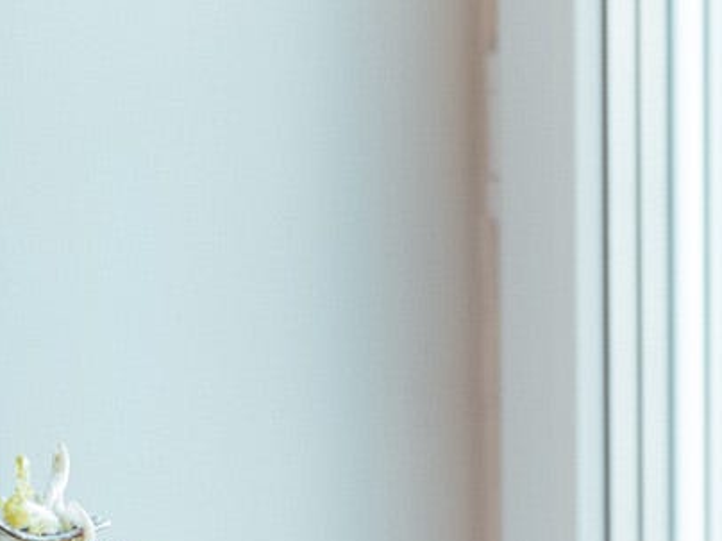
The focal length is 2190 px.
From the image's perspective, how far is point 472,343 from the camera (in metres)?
1.60

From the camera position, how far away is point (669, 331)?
1.48 meters

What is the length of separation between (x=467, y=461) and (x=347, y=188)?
0.73ft

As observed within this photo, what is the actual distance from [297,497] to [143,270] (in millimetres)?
198

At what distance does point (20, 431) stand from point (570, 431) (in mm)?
375

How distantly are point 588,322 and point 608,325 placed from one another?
1cm

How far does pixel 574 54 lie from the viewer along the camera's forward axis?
4.90ft

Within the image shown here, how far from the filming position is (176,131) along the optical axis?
1.48 metres

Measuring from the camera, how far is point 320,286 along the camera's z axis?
1.53 meters

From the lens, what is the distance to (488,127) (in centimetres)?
158

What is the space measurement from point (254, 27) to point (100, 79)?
12 centimetres

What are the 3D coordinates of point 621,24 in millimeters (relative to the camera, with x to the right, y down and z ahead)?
(172, -165, 1485)

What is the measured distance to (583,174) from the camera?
1494 millimetres

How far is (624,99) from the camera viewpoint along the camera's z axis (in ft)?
4.87

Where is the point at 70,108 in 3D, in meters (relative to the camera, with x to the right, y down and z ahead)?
(-0.19, -0.11, 1.44)

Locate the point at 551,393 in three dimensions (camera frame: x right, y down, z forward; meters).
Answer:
(0.13, 0.08, 1.53)

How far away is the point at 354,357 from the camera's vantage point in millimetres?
1549

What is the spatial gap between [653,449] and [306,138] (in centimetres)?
32
